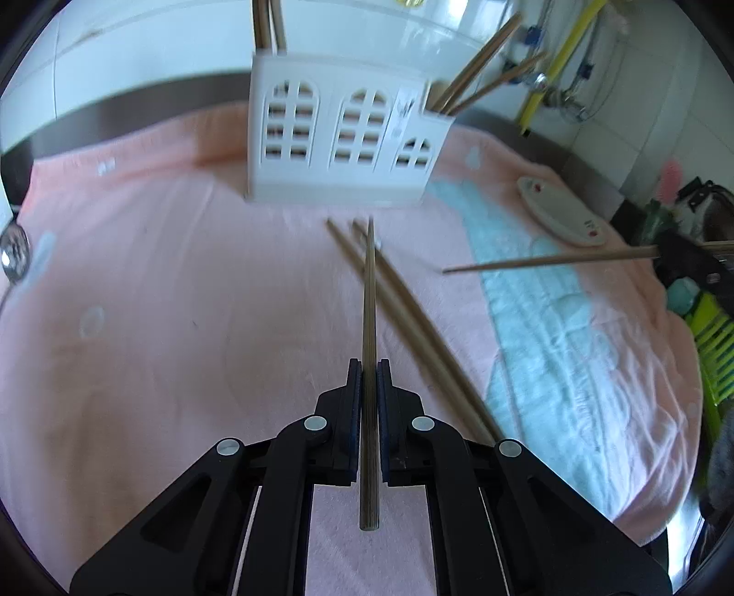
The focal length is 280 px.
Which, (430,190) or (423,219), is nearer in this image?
(423,219)

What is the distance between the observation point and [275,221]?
0.230 m

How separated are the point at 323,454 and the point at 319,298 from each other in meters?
0.132

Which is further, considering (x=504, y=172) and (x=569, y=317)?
(x=504, y=172)

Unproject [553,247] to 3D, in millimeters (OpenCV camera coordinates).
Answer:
(260, -69, 335)

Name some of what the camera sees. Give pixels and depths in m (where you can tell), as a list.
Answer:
- fuzzy pink towel (160, 274): 0.166 m
- long round wooden chopstick (369, 321)

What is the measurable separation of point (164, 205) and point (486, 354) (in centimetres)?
31.4

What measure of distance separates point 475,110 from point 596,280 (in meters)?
0.317

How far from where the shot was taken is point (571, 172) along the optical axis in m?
0.471

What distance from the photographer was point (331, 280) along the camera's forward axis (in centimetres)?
20.2

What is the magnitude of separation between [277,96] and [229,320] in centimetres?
17.1

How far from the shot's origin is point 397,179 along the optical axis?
26.7 cm

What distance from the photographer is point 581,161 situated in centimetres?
44.2

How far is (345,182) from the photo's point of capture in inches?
9.89

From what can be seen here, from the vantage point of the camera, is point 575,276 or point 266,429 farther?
point 575,276

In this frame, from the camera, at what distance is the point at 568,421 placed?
164mm

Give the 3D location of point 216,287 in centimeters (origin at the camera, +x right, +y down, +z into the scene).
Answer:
(-10.5, -0.6, 17.3)

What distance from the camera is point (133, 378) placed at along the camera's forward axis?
0.383ft
